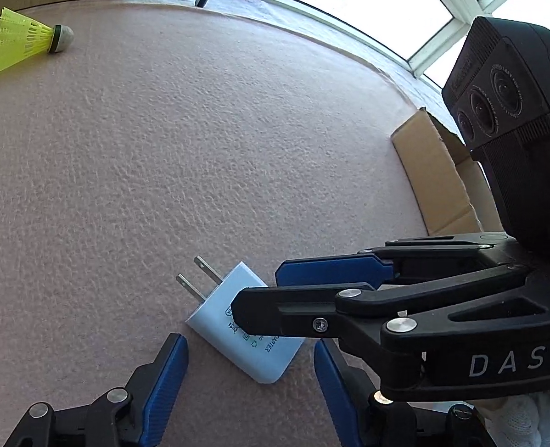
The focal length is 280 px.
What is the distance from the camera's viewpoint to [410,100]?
1.736ft

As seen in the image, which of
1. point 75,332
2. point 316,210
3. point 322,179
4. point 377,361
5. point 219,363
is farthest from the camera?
point 322,179

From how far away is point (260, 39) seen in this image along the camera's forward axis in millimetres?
325

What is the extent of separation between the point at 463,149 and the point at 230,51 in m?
0.363

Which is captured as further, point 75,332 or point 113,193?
point 113,193

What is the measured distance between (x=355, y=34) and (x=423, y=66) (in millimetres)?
369

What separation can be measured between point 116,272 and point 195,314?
0.148ft

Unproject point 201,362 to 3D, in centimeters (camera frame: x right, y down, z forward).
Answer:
(-3.3, 6.3, 11.5)

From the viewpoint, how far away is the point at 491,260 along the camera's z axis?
0.094 meters

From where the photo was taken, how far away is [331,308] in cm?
8.7

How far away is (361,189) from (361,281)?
132mm

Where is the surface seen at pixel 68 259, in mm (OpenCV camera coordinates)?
(-97, 14, 107)

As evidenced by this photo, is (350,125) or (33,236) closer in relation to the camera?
(33,236)

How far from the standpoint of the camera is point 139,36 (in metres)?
0.219

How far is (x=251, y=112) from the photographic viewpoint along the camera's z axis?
224mm

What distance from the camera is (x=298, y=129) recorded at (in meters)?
0.244

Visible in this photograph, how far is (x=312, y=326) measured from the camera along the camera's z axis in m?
0.089

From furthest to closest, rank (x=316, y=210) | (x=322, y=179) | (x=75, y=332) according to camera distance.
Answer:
(x=322, y=179) > (x=316, y=210) > (x=75, y=332)

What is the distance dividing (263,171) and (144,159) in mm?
80

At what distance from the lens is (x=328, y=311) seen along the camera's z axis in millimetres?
86

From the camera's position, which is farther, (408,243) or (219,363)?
(408,243)

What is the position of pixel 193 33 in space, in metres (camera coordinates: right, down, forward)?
(-0.085, -0.221, 0.260)

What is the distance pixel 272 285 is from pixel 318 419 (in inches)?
3.22
